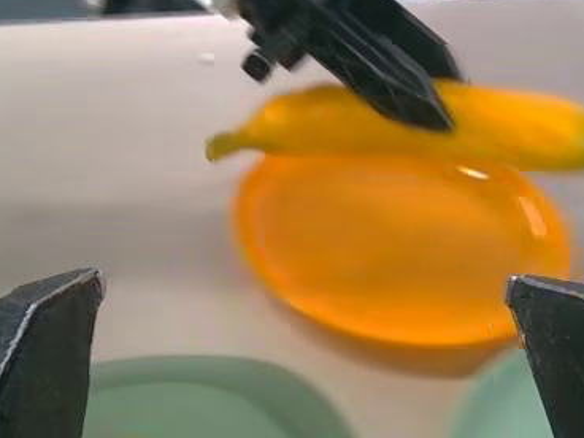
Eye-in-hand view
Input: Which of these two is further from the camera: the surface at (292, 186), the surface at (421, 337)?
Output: the surface at (292, 186)
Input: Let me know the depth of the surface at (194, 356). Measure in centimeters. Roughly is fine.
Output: 30 centimetres
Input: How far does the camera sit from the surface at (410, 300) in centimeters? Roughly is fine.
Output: 33 centimetres
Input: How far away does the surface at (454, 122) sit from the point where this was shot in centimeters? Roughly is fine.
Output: 28 centimetres
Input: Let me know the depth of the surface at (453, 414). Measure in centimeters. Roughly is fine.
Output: 29 centimetres
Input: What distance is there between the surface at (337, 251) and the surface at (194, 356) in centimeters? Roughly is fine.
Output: 10 centimetres
